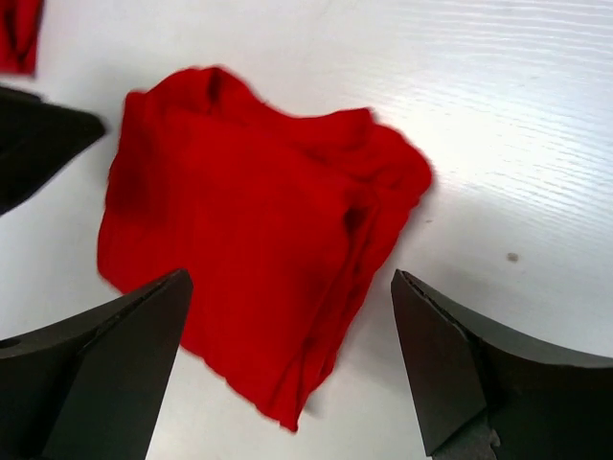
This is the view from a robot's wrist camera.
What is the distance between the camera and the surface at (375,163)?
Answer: I'd estimate 247 mm.
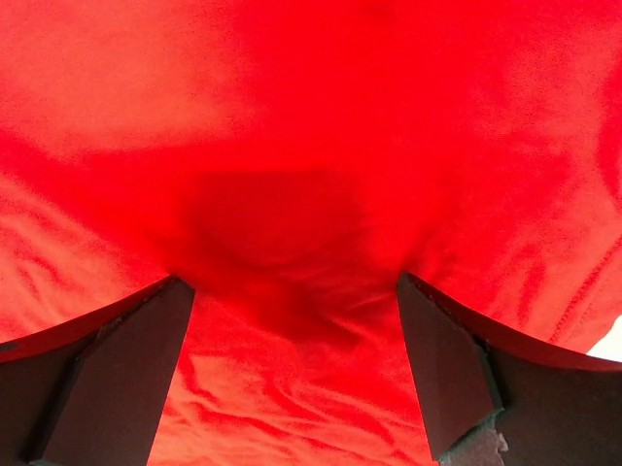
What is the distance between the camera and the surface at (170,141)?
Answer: I'd estimate 115 mm.
